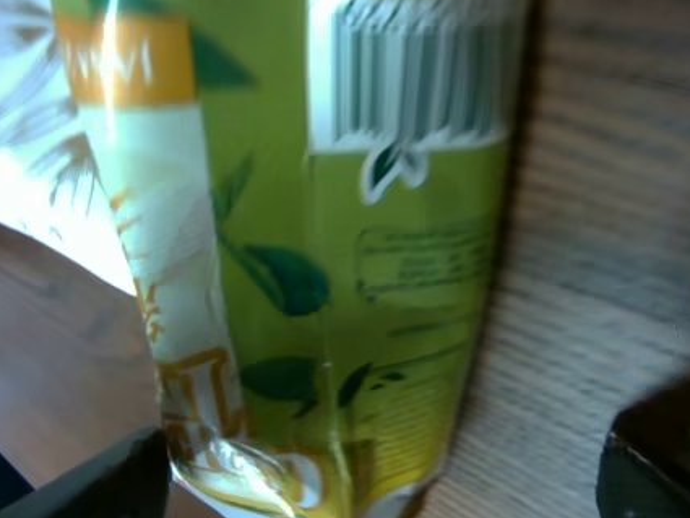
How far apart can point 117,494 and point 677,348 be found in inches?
3.50

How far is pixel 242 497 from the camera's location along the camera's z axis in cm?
9.3

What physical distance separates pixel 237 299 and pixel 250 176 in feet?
0.060

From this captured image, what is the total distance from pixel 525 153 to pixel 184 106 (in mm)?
53

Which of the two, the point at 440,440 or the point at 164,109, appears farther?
the point at 440,440

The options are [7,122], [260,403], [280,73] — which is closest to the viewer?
[280,73]

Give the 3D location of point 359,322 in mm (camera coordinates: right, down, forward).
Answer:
(2, 10, 79)

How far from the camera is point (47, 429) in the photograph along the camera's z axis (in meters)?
0.347

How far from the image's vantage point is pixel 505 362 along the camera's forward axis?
103 millimetres

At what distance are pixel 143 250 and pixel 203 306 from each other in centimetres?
1.1

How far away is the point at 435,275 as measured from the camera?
3.10 inches

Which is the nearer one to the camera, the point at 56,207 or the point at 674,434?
the point at 674,434

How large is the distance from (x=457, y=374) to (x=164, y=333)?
0.164 feet

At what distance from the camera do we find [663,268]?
0.077 metres

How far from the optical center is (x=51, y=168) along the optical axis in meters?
0.108

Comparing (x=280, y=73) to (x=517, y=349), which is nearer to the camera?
(x=280, y=73)

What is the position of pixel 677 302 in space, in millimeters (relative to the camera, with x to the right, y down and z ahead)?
(52, 7, 78)

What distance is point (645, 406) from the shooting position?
0.289 ft

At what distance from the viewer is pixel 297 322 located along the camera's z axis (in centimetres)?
7.8

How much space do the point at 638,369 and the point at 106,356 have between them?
0.706 feet

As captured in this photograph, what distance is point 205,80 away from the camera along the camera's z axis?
0.204 ft

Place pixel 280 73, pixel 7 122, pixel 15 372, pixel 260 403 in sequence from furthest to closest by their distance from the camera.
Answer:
pixel 15 372 → pixel 7 122 → pixel 260 403 → pixel 280 73

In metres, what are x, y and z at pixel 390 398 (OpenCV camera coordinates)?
(0.008, 0.023, 0.088)
